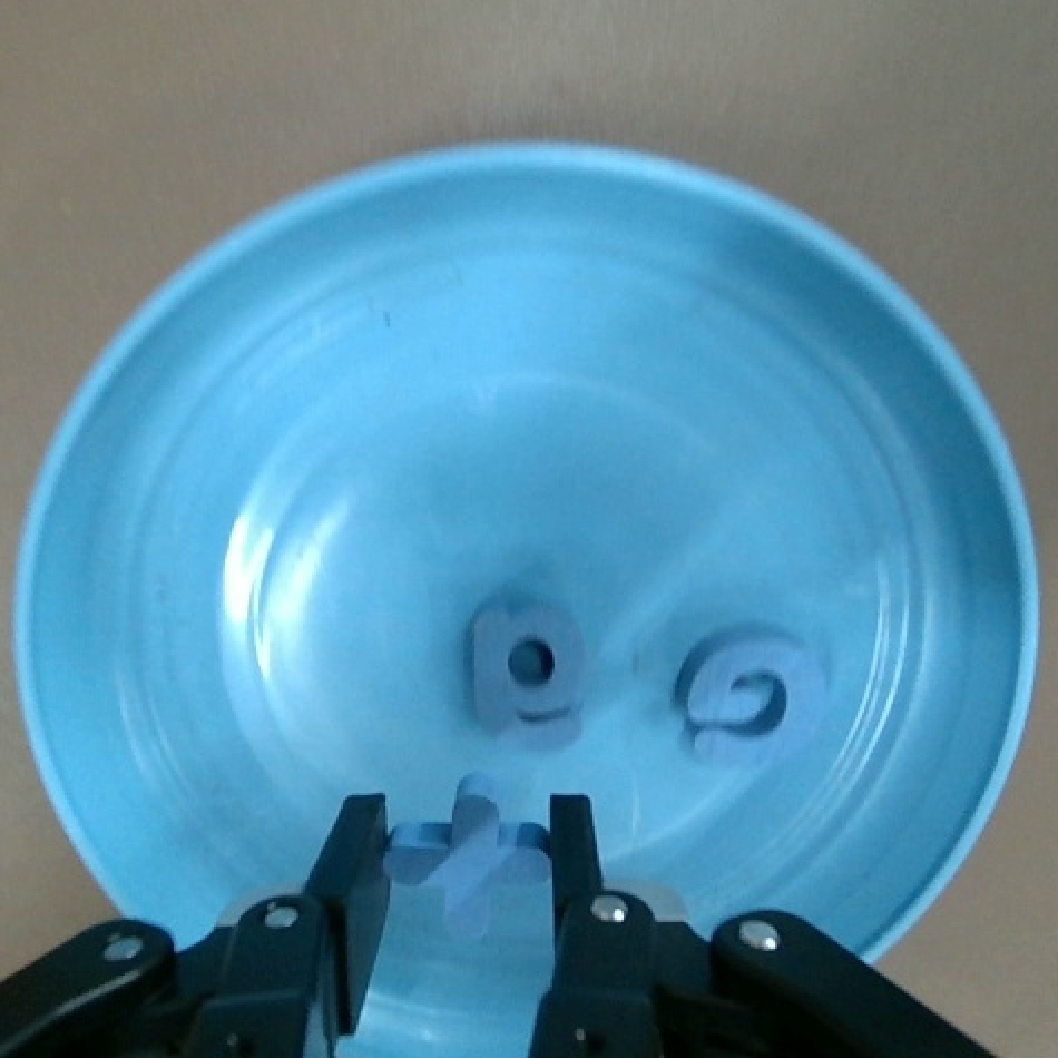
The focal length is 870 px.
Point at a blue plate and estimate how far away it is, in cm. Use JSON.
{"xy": [161, 526], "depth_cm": 17.6}
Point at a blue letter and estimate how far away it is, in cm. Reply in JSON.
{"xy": [466, 854], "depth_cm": 14.9}
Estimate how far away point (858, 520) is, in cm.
17.9
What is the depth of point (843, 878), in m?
0.191
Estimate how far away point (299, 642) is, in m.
0.189
